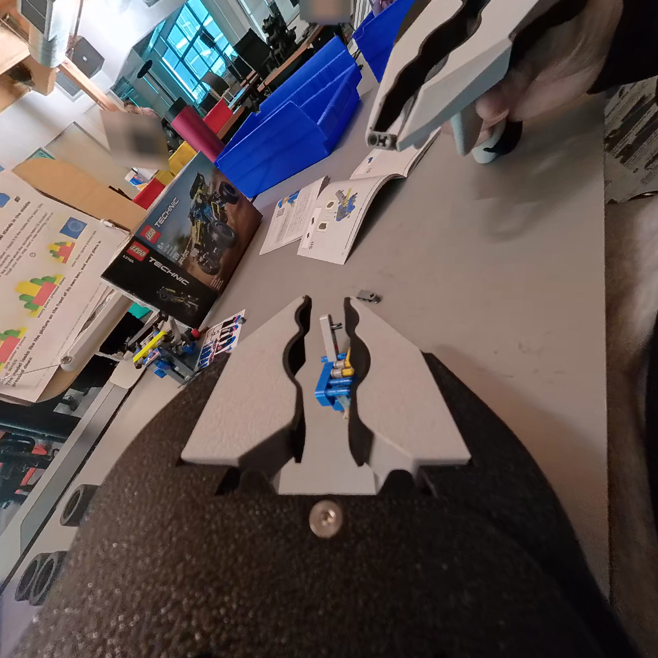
1. Please identify which of pixel <419, 301> and pixel <278, 226> is nearest the camera.
Pixel <419, 301>.
2. Which is closer to where the photo was taken from, pixel <400, 281> or pixel <429, 330>?
Pixel <429, 330>.
3. How far is pixel <260, 421> from me, looking through this camera?
7.2 cm.
4. Depth reading at pixel <241, 607>?
4.0 cm.
5. What depth would a depth sensor at the camera report for pixel <86, 375>?
165.9 cm.
6. What's the spatial distance between pixel <86, 375> and pixel <278, 226>?
187.8 cm.
